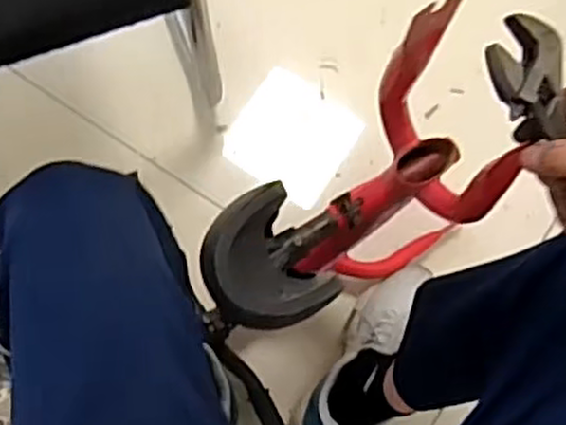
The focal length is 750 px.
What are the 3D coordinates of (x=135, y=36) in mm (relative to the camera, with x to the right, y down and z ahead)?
(-191, -225, 994)

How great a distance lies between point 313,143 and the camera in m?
1.047

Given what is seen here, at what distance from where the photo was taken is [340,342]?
971 millimetres

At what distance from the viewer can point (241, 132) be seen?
104.6 cm

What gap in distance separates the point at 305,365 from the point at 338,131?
325 mm

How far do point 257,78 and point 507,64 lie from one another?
0.678 metres

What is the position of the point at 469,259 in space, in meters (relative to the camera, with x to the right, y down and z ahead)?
(0.250, 0.065, 1.000)

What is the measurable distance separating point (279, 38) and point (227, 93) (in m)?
0.111

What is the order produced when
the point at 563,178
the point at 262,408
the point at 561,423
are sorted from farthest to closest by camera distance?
the point at 262,408
the point at 561,423
the point at 563,178

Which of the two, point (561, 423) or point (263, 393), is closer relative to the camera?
point (561, 423)

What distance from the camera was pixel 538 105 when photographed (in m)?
0.422

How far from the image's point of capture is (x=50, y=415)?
455 mm

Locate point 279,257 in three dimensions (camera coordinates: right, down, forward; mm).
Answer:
(-3, 38, 619)

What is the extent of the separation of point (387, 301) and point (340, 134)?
0.245 metres

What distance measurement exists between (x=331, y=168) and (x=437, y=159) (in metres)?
0.388

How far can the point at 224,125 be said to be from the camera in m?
1.046

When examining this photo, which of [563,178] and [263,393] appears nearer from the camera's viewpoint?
[563,178]

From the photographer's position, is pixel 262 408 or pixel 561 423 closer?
pixel 561 423

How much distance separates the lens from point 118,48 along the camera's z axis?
0.992 meters

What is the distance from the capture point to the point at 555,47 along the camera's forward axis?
433 mm

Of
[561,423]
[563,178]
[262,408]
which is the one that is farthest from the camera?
[262,408]

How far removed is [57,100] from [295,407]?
0.504 m

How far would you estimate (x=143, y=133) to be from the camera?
1.020 meters
